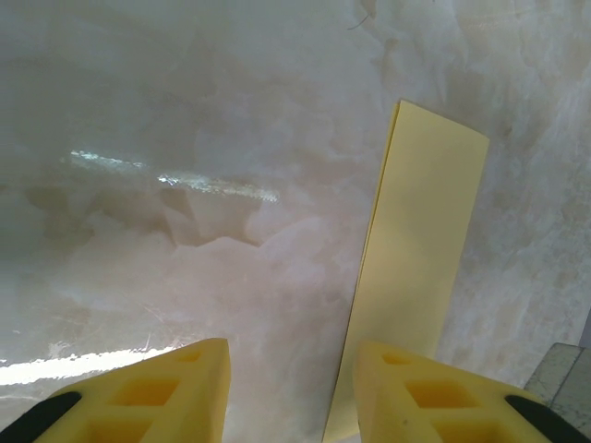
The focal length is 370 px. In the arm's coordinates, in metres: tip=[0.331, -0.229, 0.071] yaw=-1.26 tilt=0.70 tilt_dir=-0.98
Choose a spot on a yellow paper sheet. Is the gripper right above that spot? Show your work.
Yellow paper sheet: at (434, 159)
Spot straight below the gripper: (197, 282)
Error right in the image ≈ 0.144 m
Error up in the image ≈ 0.039 m
Image right, in the arm's axes = (cos(yaw), sin(yaw)) = (cos(-1.26), sin(-1.26)) = (0.306, -0.952)
Image up, in the arm's axes = (-sin(yaw), cos(yaw)) = (0.952, 0.306)
Move = error right × image right + error up × image up = 0.144 × (0.306, -0.952) + 0.039 × (0.952, 0.306) = (0.081, -0.125) m
Target = tip + move = (0.331, -0.229) + (0.081, -0.125) = (0.412, -0.354) m
Distance to move = √(0.081² + (-0.125)²) = 0.149 m
Lined up (within 0.02 m)? 0.149 ≥ 0.02, so no
